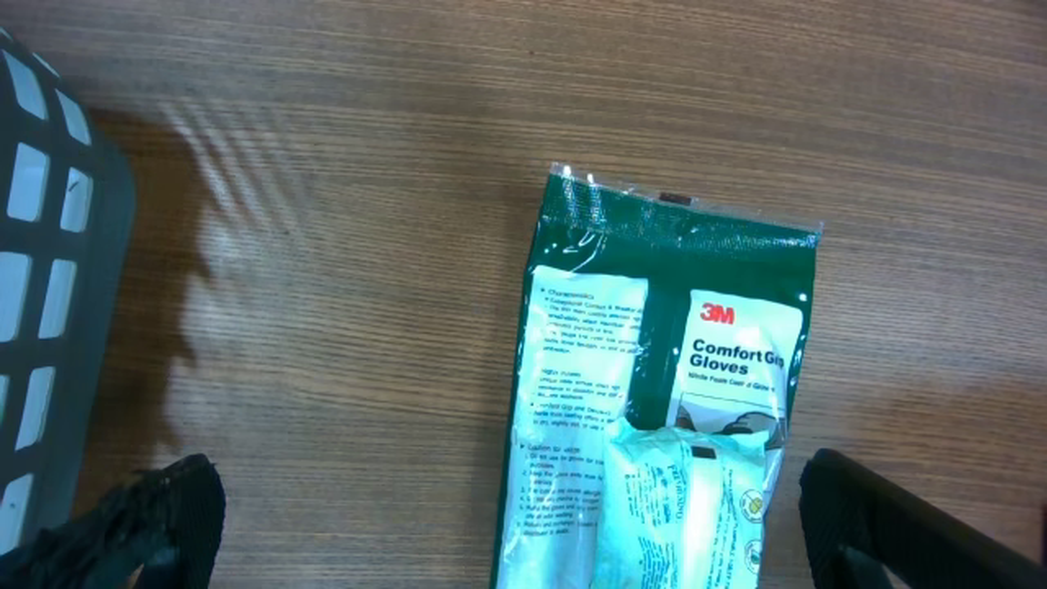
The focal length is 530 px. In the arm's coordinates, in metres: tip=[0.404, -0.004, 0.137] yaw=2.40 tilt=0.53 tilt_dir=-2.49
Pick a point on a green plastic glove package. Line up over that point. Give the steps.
Green plastic glove package: pixel (671, 280)
Where the gripper would land: (489, 390)
Error right in the image ≈ 0.079 m
Error up in the image ≈ 0.050 m
Image right, in the arm's axes = (cos(yaw), sin(yaw)) = (cos(2.40), sin(2.40)) = (-0.737, 0.675)
Image up, in the arm's axes = (-sin(yaw), cos(yaw)) = (-0.675, -0.737)
Move = error right × image right + error up × image up = 0.079 × (-0.737, 0.675) + 0.050 × (-0.675, -0.737) = (-0.092, 0.016) m
Target = tip + move = (0.404, -0.004) + (-0.092, 0.016) = (0.312, 0.012) m
Distance to move = √((-0.092)² + 0.016²) = 0.093 m
Already lined up (within 0.02 m)? 0.093 ≥ 0.02, so no
